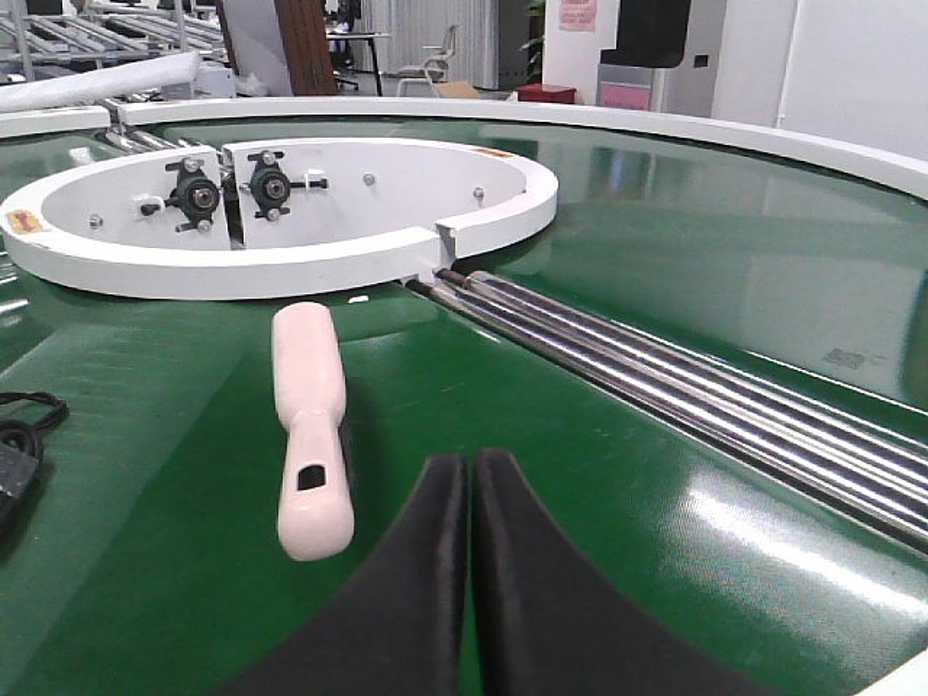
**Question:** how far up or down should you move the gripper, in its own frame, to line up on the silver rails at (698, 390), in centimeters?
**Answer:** 14.9 centimeters down

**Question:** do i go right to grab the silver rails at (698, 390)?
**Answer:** yep

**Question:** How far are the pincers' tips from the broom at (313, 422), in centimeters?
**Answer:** 22.7 centimeters

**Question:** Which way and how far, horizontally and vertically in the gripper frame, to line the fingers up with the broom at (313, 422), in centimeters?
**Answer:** 7.1 centimeters left; 9.2 centimeters down

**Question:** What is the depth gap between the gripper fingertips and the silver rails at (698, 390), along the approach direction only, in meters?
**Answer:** 0.341 meters

